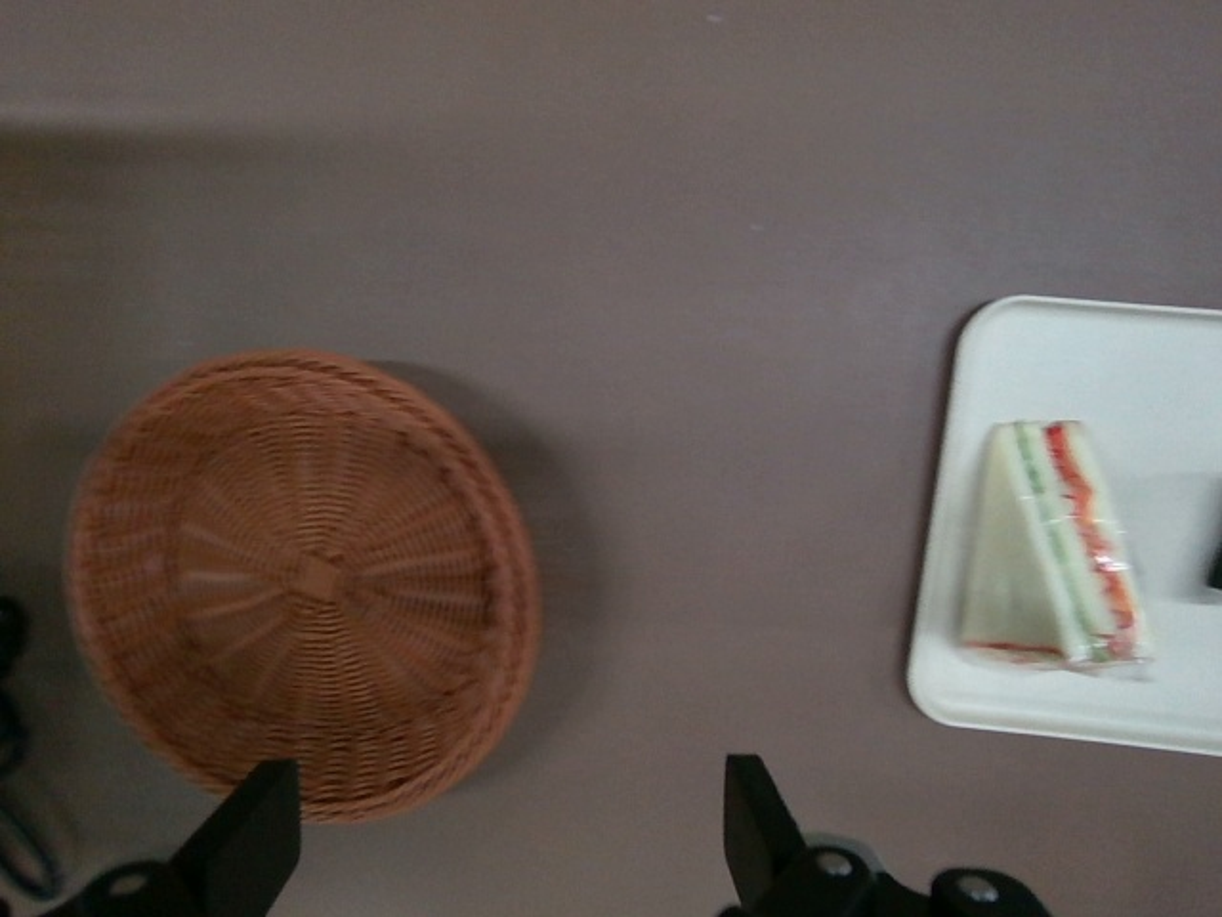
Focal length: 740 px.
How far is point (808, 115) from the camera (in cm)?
42.5
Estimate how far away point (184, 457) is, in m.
0.464
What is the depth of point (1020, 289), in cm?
42.8
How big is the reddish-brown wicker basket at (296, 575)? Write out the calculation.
Real size ≈ 28.9 cm
Edges: (168, 382), (441, 792)
Apparent size = √((441 - 168)² + (792 - 382)²) = 493 px
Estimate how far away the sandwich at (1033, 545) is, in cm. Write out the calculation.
Real size ≈ 8.3 cm
Edges: (971, 548), (1122, 543)
Apparent size = √((1122 - 971)² + (548 - 543)²) = 151 px
Distance = focal length · real size / apparent size = 740 · 8.3 / 151 = 40.7 cm
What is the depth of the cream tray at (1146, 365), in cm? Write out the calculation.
Real size ≈ 26.6 cm
Edges: (1061, 737), (1097, 303)
Apparent size = √((1097 - 1061)² + (737 - 303)²) = 435 px
Distance = focal length · real size / apparent size = 740 · 26.6 / 435 = 45.3 cm
